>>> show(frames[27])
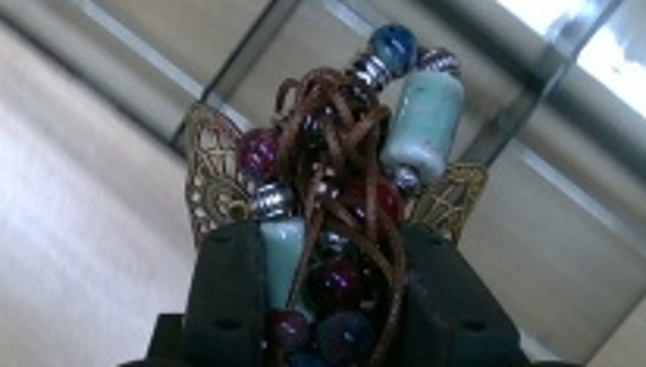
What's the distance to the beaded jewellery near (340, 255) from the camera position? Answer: 3.5 inches.
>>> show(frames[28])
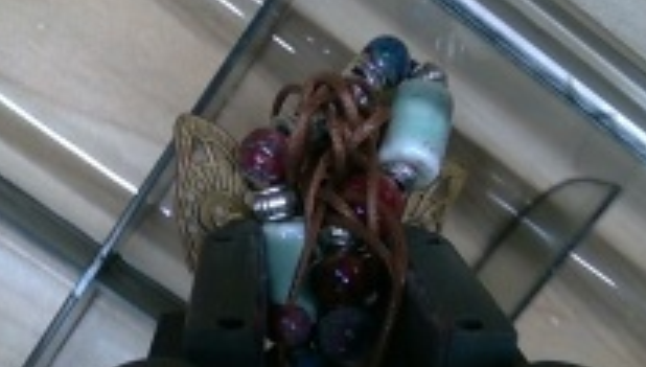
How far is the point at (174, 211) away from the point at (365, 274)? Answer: 2.0 inches.
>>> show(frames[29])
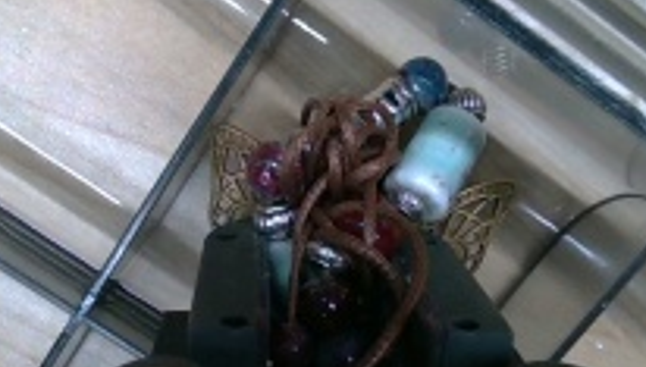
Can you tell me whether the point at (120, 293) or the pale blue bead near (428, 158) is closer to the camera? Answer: The pale blue bead near (428, 158).
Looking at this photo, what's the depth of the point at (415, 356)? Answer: 3.1 inches.
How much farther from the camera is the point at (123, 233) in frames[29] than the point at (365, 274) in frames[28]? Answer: 1.0 inches.
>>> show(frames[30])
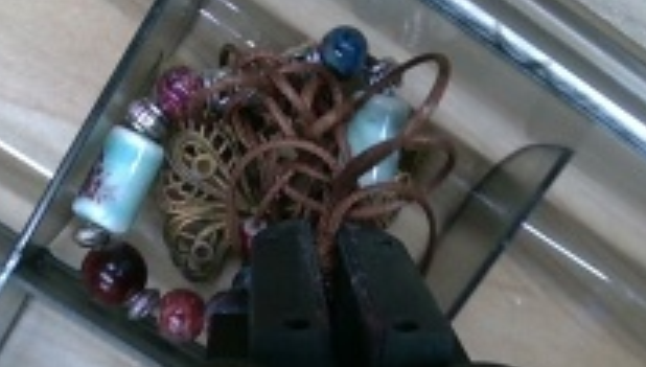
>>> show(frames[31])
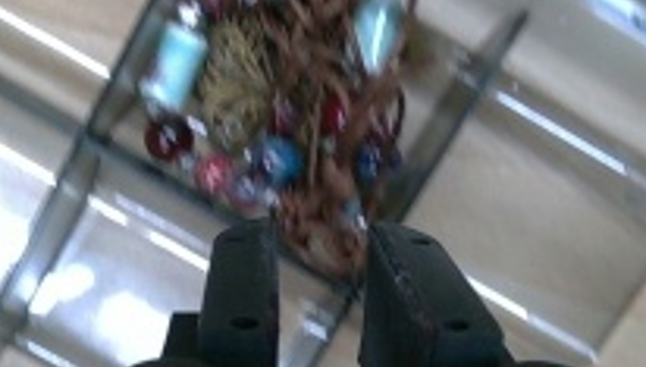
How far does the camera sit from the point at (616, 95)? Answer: 6.0 inches.
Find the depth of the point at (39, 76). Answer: 5.8 inches.
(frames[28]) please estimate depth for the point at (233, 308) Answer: 3.0 inches.
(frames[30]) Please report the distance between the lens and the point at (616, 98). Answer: 3.1 inches.
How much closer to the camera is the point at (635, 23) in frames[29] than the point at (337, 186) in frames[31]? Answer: 1.1 inches.
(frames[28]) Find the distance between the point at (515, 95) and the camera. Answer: 5.1 inches.
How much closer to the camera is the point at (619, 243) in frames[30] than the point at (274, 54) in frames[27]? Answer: 2.0 inches.
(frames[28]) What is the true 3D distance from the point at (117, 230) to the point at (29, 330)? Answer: 1.1 inches.
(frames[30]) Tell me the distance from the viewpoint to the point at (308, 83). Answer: 4.0 inches.
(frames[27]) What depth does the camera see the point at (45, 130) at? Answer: 7.0 inches.
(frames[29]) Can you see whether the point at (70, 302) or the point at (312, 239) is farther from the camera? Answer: The point at (70, 302).
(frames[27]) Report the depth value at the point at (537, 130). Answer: 7.1 inches.
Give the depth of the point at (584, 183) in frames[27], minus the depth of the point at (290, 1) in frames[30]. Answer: 2.5 inches.
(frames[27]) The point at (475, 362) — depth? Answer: 2.8 inches.
